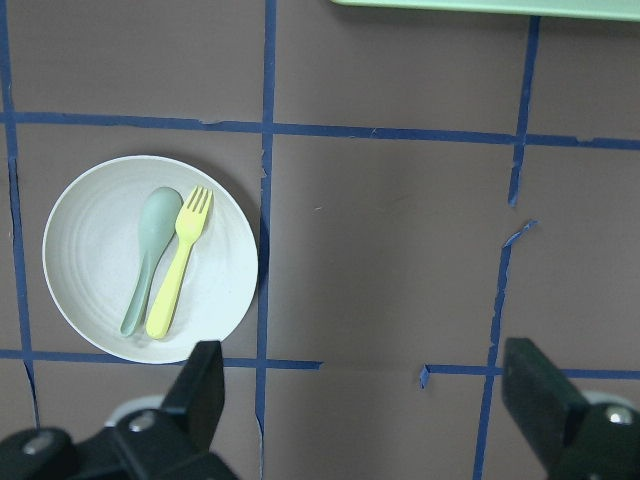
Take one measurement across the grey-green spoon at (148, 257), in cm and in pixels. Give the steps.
Real span ~ 15.1 cm
Edges: (127, 335), (167, 187)
Apparent span = sqrt((167 - 127)**2 + (335 - 187)**2) = 153 px
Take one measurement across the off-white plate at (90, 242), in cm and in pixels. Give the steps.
Real span ~ 19.8 cm
Edges: (57, 306), (240, 210)
Apparent span = sqrt((240 - 57)**2 + (306 - 210)**2) = 207 px
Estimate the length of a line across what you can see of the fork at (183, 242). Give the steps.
Real span ~ 15.6 cm
Edges: (154, 338), (201, 187)
Apparent span = sqrt((201 - 154)**2 + (338 - 187)**2) = 158 px
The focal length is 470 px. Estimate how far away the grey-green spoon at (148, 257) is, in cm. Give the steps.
Depth = focal length * real span / apparent span = 470 * 15.1 / 153 = 46.4 cm
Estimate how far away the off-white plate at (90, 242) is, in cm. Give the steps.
Depth = focal length * real span / apparent span = 470 * 19.8 / 207 = 45.0 cm
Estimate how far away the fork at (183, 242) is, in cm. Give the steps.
Depth = focal length * real span / apparent span = 470 * 15.6 / 158 = 46.4 cm
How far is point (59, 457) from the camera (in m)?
0.091
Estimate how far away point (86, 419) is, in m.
0.495
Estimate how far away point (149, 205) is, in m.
0.439
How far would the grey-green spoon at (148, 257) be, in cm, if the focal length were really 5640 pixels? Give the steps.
Depth = focal length * real span / apparent span = 5640 * 15.1 / 153 = 556.6 cm
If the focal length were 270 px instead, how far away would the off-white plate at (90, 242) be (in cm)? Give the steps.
Depth = focal length * real span / apparent span = 270 * 19.8 / 207 = 25.8 cm
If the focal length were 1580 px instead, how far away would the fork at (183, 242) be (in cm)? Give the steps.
Depth = focal length * real span / apparent span = 1580 * 15.6 / 158 = 156.0 cm
